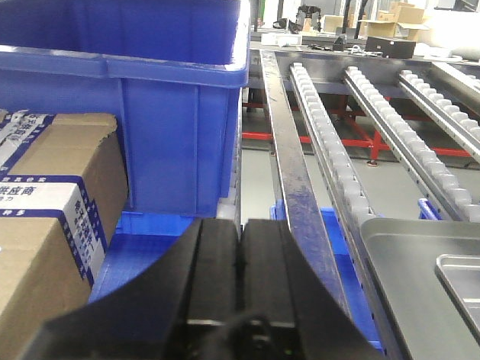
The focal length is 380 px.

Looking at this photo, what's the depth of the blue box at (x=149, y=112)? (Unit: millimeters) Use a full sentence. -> Relative to the camera, the blue box at (x=149, y=112) sits at a depth of 335 mm.
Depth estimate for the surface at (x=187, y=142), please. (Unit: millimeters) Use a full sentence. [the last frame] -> The distance between the lens and the surface at (x=187, y=142) is 361 mm.
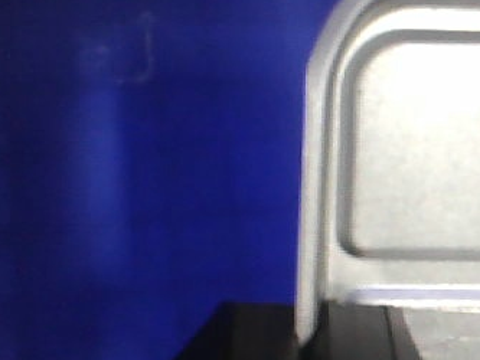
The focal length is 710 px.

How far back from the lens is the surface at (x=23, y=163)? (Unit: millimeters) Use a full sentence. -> The distance between the lens and the surface at (x=23, y=163) is 308 mm.
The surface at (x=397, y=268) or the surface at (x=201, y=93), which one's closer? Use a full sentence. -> Comparing the surface at (x=201, y=93) and the surface at (x=397, y=268), the smaller distance from the camera belongs to the surface at (x=397, y=268).
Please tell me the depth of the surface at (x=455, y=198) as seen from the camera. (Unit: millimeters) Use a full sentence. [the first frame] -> The camera is separated from the surface at (x=455, y=198) by 505 mm.
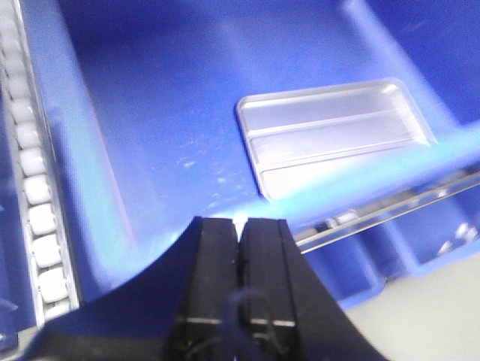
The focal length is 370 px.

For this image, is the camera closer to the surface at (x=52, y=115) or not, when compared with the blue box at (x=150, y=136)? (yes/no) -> yes
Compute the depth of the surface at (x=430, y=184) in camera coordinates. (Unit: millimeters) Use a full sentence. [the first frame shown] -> The distance from the camera to the surface at (x=430, y=184) is 562 mm.
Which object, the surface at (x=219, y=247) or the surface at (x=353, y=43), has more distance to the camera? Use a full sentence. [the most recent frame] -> In terms of distance to the camera, between the surface at (x=219, y=247) and the surface at (x=353, y=43) the larger belongs to the surface at (x=353, y=43).
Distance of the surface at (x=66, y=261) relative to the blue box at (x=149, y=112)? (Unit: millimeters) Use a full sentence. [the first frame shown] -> The 3D distance between the blue box at (x=149, y=112) and the surface at (x=66, y=261) comes to 147 mm.
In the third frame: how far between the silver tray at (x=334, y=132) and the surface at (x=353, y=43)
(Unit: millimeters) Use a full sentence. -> From the silver tray at (x=334, y=132) to the surface at (x=353, y=43) it is 175 mm.
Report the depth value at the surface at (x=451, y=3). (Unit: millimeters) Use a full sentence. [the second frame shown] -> Seen from the camera, the surface at (x=451, y=3) lies at a depth of 122 mm.
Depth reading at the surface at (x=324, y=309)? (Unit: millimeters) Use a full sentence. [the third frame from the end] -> Measured from the camera, the surface at (x=324, y=309) is 77 mm away.
